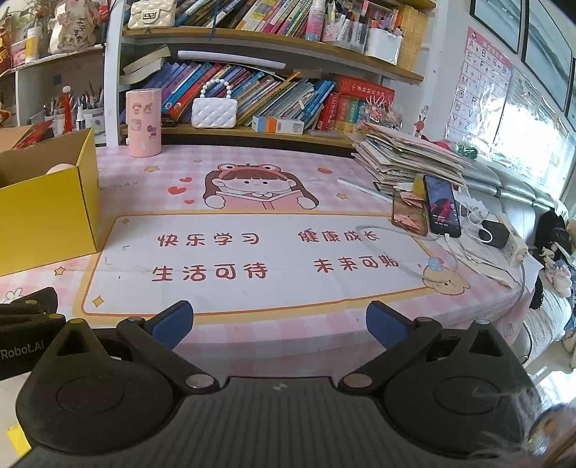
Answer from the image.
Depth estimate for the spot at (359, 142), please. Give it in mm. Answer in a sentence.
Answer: The camera sees the spot at (359, 142) at a depth of 811 mm.
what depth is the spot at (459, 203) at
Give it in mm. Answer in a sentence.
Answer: From the viewpoint of this photo, the spot at (459, 203) is 584 mm away.
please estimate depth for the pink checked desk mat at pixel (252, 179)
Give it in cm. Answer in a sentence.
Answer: From the viewpoint of this photo, the pink checked desk mat at pixel (252, 179) is 53.8 cm away.
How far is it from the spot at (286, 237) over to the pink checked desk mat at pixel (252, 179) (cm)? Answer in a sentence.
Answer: The 3D distance between the spot at (286, 237) and the pink checked desk mat at pixel (252, 179) comes to 20.0 cm.
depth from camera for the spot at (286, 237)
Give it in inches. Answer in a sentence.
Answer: Along the camera's viewing axis, the spot at (286, 237) is 15.3 in out.
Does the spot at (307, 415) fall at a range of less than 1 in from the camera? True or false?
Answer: false
